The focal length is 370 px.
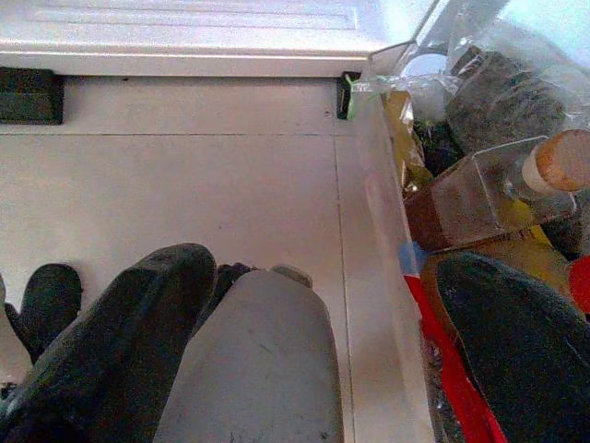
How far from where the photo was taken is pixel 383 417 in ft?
1.69

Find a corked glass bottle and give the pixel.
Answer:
[489, 184]

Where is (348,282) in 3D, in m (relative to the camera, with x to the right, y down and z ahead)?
(0.080, 0.098, 0.550)

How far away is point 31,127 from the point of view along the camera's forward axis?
0.55 meters

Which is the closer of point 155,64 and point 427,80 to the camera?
point 427,80

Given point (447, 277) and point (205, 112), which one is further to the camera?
point (205, 112)

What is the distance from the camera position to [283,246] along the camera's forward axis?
55.4cm

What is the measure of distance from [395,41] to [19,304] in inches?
24.51

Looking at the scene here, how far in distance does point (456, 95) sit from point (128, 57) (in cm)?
42.0

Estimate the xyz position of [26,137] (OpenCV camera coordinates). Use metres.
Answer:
(-0.397, -0.117, 0.544)

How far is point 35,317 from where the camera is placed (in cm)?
47.4

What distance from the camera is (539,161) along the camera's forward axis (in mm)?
223

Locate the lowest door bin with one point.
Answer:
[379,232]

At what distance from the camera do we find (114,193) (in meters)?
0.54

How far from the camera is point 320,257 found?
1.820 feet

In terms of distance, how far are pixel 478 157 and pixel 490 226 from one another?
0.05m

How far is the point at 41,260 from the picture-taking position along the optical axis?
0.52 m

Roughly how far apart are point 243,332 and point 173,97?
52.3 cm

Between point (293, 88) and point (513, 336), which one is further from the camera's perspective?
point (293, 88)
